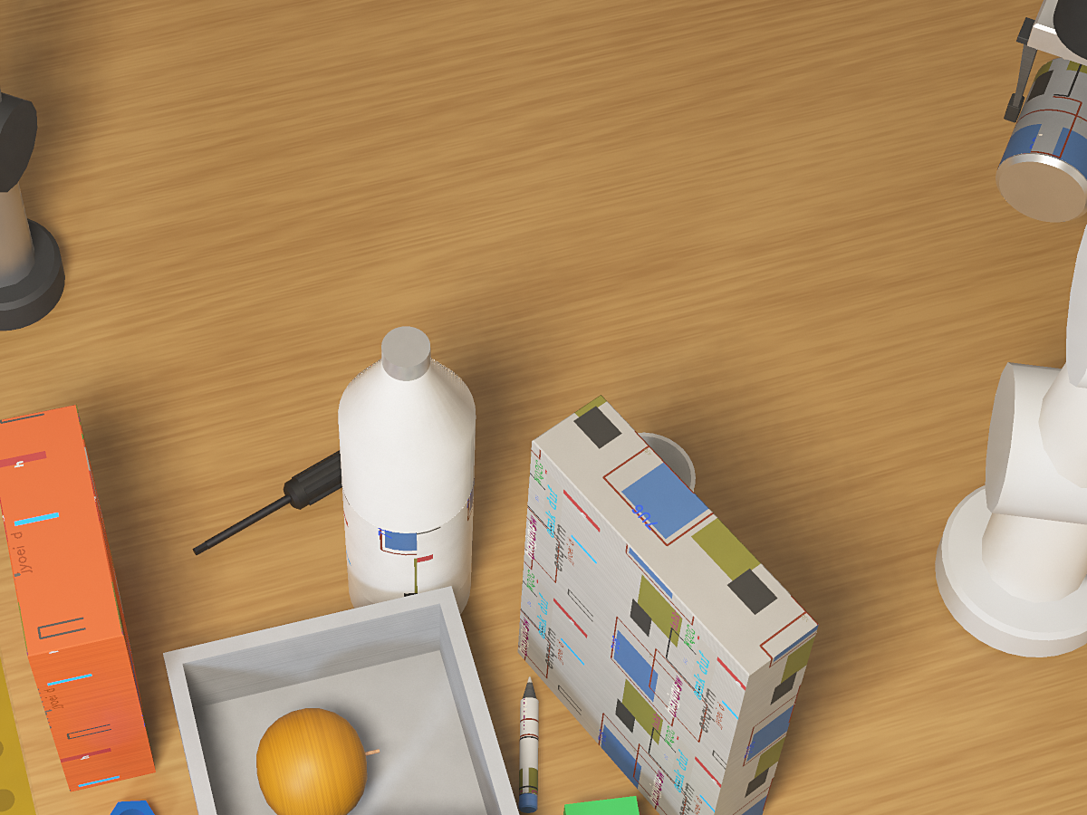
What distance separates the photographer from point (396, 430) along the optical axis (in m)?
1.531

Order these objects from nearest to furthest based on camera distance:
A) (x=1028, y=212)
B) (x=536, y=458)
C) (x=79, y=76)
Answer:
(x=536, y=458), (x=1028, y=212), (x=79, y=76)

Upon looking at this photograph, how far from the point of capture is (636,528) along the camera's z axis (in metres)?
1.464

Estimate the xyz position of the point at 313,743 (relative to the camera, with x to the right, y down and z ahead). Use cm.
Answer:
(-15.1, 22.0, 161.0)

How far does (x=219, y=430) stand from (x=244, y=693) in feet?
0.724

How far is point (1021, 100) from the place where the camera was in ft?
6.052

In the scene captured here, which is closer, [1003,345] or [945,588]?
[945,588]

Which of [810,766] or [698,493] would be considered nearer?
[810,766]

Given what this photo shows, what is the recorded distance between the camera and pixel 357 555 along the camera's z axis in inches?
65.81

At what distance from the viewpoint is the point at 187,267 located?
190.5 centimetres

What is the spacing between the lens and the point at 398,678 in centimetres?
172.3

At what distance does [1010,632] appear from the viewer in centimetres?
172.9

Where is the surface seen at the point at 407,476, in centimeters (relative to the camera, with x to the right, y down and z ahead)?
(-8.6, 4.4, 155.0)

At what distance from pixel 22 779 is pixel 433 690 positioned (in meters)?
0.977

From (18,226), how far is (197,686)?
14.89 inches

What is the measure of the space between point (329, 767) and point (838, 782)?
0.357 m

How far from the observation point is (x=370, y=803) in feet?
5.489
